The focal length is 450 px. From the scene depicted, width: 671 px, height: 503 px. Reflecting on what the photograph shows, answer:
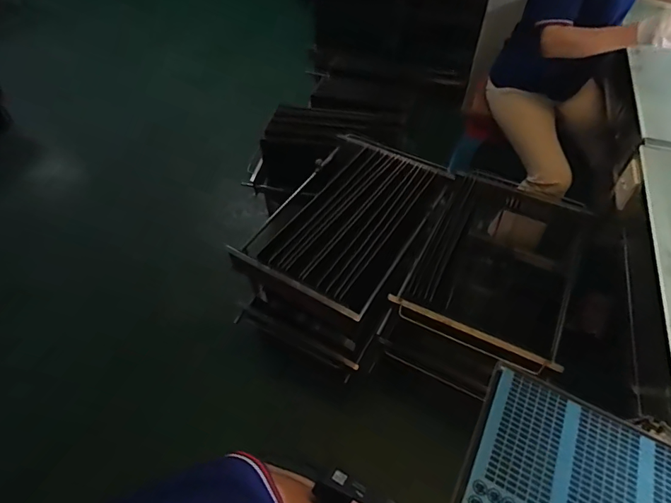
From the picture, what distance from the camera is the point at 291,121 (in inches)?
77.15

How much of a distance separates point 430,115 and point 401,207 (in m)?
1.513

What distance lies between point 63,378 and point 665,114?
1.907 metres

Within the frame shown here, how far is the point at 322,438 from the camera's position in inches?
53.54

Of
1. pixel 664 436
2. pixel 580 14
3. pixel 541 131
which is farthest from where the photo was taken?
pixel 541 131

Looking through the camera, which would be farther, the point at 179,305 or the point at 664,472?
the point at 179,305

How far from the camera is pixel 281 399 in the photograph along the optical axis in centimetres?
140.0

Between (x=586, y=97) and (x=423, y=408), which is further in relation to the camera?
(x=586, y=97)

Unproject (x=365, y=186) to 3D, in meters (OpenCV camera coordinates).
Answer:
(0.089, -0.194, 1.351)

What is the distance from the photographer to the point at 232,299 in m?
1.426

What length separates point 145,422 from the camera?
4.390ft

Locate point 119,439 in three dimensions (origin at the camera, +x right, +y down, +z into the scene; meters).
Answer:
(-0.628, 0.549, 1.310)

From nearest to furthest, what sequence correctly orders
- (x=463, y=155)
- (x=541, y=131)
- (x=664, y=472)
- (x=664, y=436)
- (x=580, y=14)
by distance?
(x=664, y=472) → (x=664, y=436) → (x=580, y=14) → (x=541, y=131) → (x=463, y=155)

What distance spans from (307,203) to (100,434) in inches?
35.07

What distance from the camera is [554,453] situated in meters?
0.599

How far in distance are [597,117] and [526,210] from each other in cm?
60.1

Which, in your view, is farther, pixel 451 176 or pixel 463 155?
pixel 463 155

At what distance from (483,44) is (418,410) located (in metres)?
1.849

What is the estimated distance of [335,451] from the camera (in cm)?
136.2

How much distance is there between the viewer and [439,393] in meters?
1.311

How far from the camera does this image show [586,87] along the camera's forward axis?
162.3cm

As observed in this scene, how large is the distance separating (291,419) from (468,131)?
1.279 meters

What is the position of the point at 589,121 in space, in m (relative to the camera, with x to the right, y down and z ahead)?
(0.947, -0.484, 1.677)
